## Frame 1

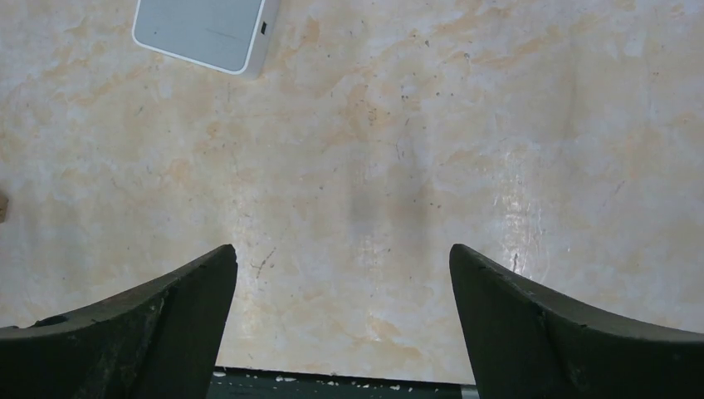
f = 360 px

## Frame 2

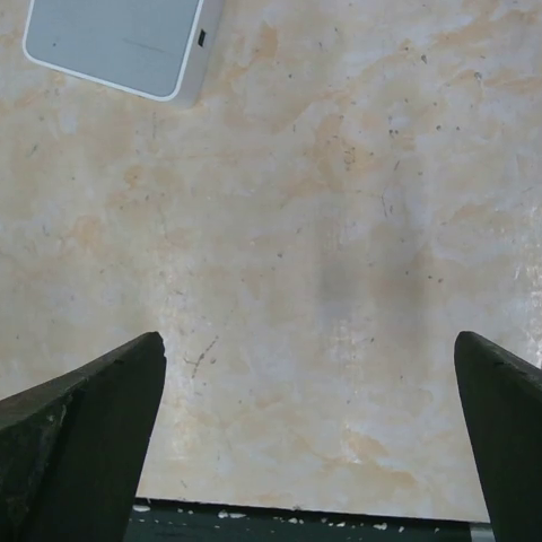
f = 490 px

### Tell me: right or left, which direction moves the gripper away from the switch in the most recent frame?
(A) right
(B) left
A

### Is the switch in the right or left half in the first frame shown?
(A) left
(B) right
A

